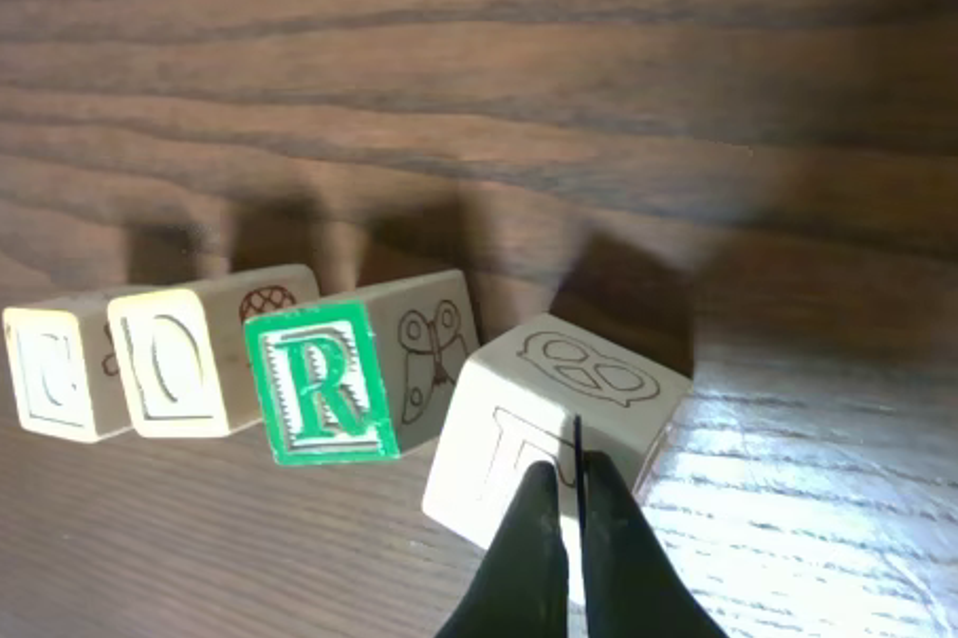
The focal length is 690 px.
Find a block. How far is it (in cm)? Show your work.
Position in the image: (358, 353)
Opposite edges: (352, 292), (389, 459)
Size in pixels = sqrt((389 - 352)^2 + (459 - 292)^2) = 171 px
True size ≈ 2.9 cm
Distance = focal length * true size / size in pixels = 690 * 2.9 / 171 = 11.7 cm
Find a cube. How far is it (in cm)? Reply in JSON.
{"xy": [550, 372], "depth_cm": 10.8}
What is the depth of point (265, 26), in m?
0.152
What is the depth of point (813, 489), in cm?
11.4
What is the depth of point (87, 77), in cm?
18.1
